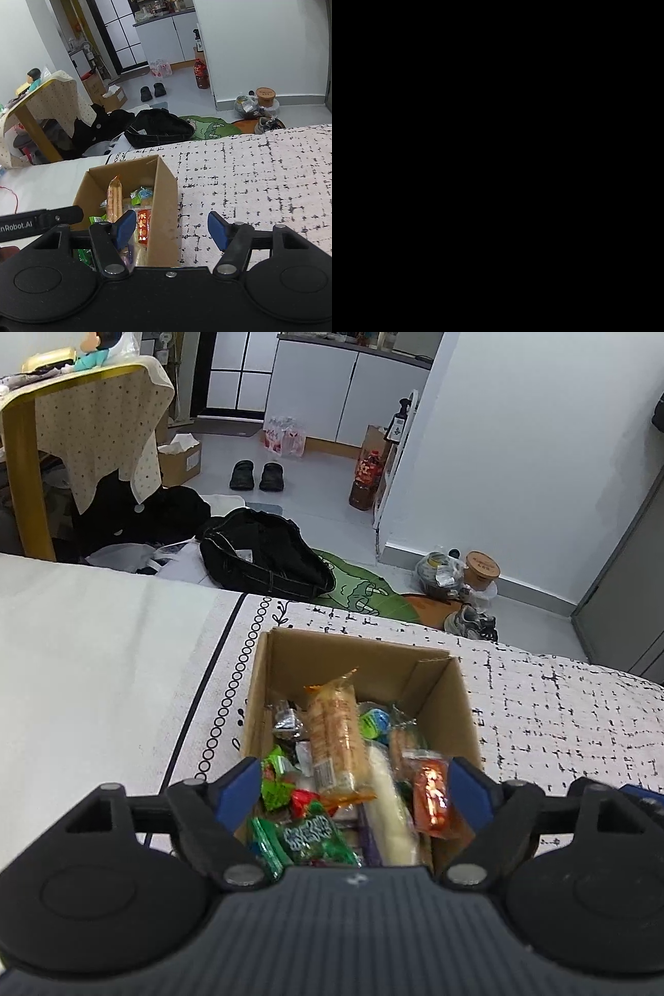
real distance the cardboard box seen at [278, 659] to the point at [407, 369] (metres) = 2.276
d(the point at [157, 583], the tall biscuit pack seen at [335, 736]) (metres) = 0.309
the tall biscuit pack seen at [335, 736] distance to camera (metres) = 0.257
